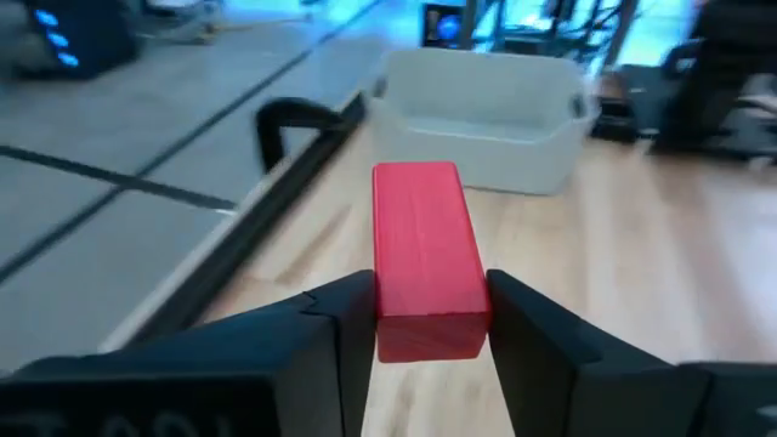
**Question:** How wide is the red bar block near column 432, row 293, for grasping purposes?
**Answer:** I'd put it at 2.7 centimetres.

**Question:** What's the span of the red bar block near column 432, row 293 along its longest direction?
**Answer:** About 6.1 centimetres.

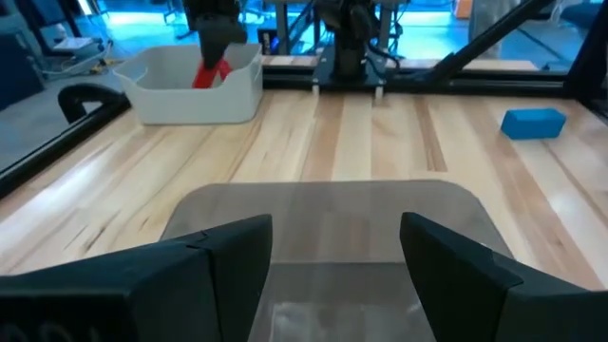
**Question:** How wide is the blue block near column 528, row 123, for grasping purposes?
**Answer:** I'd put it at 3.7 centimetres.

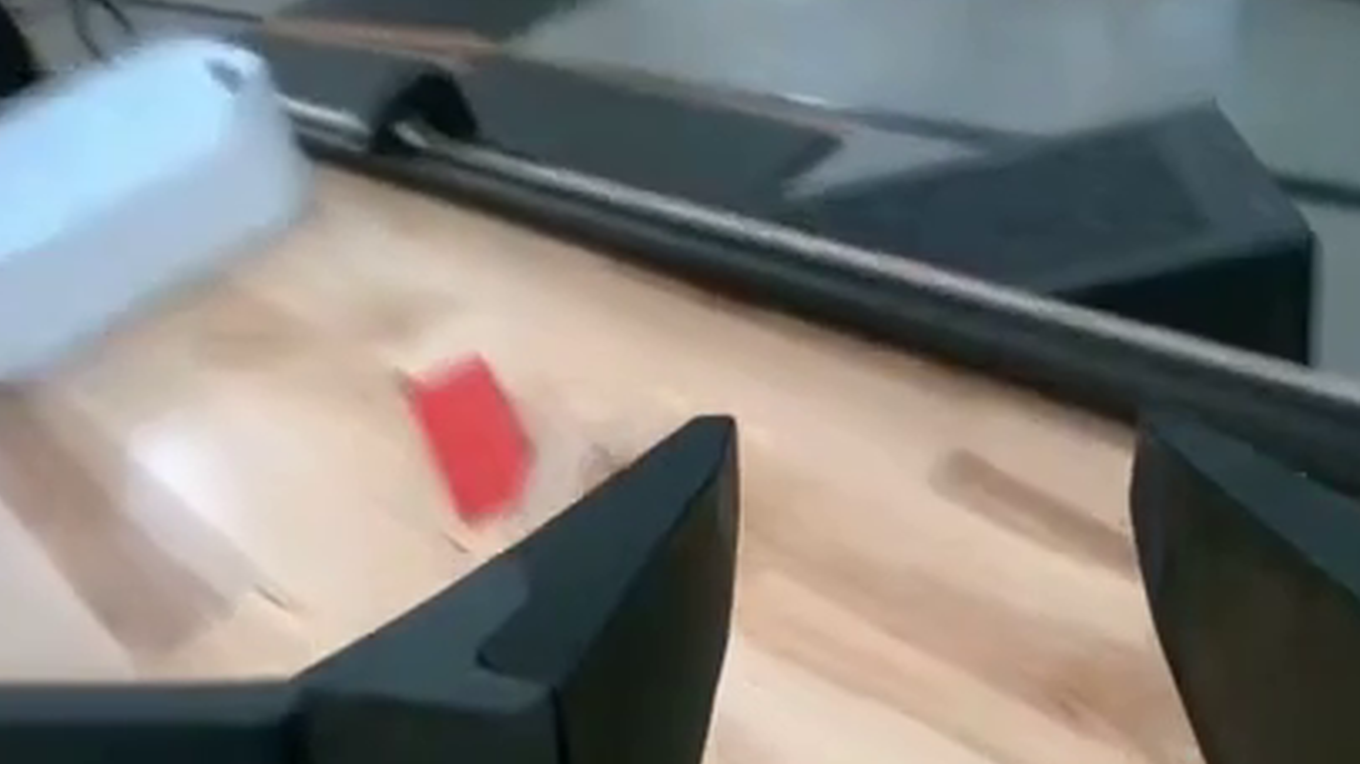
**Question:** How wide is the red block near column 457, row 400, for grasping purposes?
**Answer:** I'd put it at 3.2 centimetres.

